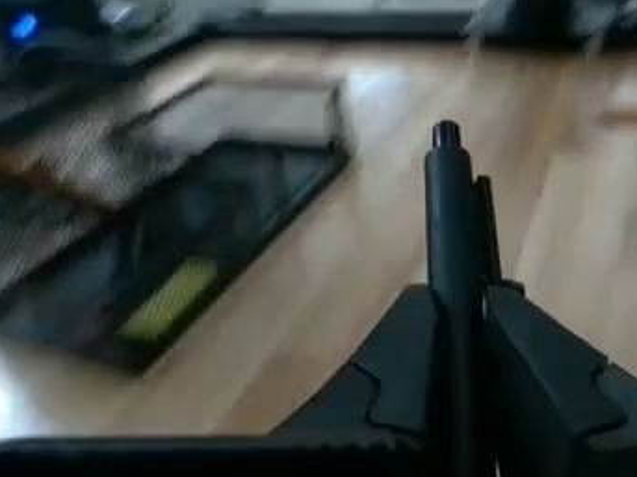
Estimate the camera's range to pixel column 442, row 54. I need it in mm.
547 mm.
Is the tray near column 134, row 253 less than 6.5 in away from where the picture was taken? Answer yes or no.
No.
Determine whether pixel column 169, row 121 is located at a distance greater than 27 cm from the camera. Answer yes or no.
Yes.
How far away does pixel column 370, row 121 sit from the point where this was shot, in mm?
Pixel column 370, row 121 sits about 447 mm away.
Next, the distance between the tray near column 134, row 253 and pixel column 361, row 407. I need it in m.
About 0.291 m apart.
